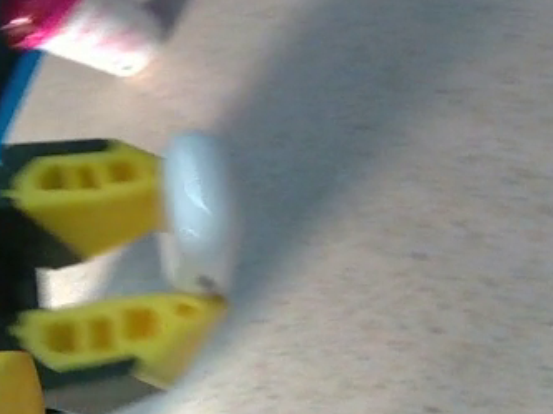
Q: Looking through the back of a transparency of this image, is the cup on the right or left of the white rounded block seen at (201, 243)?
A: right
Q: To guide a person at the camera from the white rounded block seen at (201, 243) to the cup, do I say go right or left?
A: left
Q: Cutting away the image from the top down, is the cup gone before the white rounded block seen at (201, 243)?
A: yes
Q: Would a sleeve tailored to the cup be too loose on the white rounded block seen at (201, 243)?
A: yes
